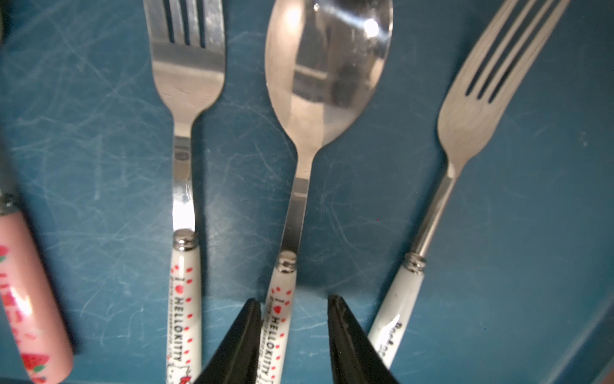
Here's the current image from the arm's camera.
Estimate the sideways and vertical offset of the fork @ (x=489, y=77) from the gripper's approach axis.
7.2 centimetres right and 8.6 centimetres up

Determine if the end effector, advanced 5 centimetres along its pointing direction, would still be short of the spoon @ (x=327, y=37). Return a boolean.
false

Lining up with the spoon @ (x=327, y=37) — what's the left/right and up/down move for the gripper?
0.9 centimetres right and 9.8 centimetres up

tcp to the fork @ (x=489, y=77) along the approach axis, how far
2.7 centimetres

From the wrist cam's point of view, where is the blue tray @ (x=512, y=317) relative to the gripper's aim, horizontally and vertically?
11.9 centimetres right and 2.5 centimetres down

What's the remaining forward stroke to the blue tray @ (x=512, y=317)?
1.5 centimetres

